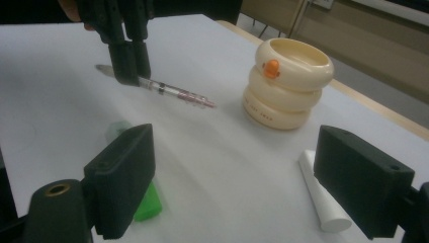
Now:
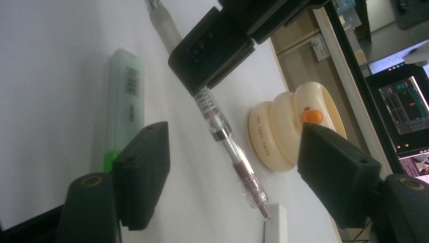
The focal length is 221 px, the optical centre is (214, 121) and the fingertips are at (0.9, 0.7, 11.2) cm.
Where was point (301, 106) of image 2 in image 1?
[261, 67]
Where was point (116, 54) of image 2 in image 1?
[109, 127]
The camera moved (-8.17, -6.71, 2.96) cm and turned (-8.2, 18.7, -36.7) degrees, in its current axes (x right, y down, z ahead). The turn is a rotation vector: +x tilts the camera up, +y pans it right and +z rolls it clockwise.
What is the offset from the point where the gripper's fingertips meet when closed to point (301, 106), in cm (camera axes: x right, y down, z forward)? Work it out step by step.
Match in image 1: (261, 67)
Lens distortion: small
With the camera's turn undone = (261, 67) rotated by (8.2, -18.7, 36.7) degrees = (226, 54)
Parallax in x = 226 - 301 = -75 px
Pixels from centre = 226 - 214 = 12 px
Depth = (focal length · move right - pixels from centre · move ahead) / parallax = (221 · (-8.17) - 12 · 2.96) / (-75) = (-1805.57 - 35.52) / (-75) = -1841.09 / (-75) = 24.5 cm
Right of the camera = (x - centre x) · depth / focal length = (301 - 214) · 24.5 / 221 = 9.6 cm
Down from the camera = (y - centre y) · depth / focal length = (106 - 121) · 24.5 / 221 = -1.7 cm
Offset = (right, down, depth) - fingertips = (9.6, -1.7, 24.5) - (0.9, 0.7, 11.2) = (8.7, -2.4, 13.3) cm
Would closing now pinch that exact spot? no
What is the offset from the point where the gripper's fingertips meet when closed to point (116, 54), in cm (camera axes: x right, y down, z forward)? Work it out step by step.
Match in image 1: (109, 127)
Lens distortion: small
With the camera's turn undone = (109, 127) rotated by (8.2, -18.7, 36.7) degrees = (35, -14)
Parallax in x = 35 - 116 = -81 px
Pixels from centre = 35 - 214 = -179 px
Depth = (focal length · move right - pixels from centre · move ahead) / parallax = (221 · (-8.17) - (-179) · 2.96) / (-81) = (-1805.57 - (-529.84)) / (-81) = -1275.73 / (-81) = 15.7 cm
Right of the camera = (x - centre x) · depth / focal length = (116 - 214) · 15.7 / 221 = -7.0 cm
Down from the camera = (y - centre y) · depth / focal length = (54 - 121) · 15.7 / 221 = -4.8 cm
Offset = (right, down, depth) - fingertips = (-7.0, -4.8, 15.7) - (0.9, 0.7, 11.2) = (-7.9, -5.5, 4.5) cm
Would closing now pinch that exact spot? no
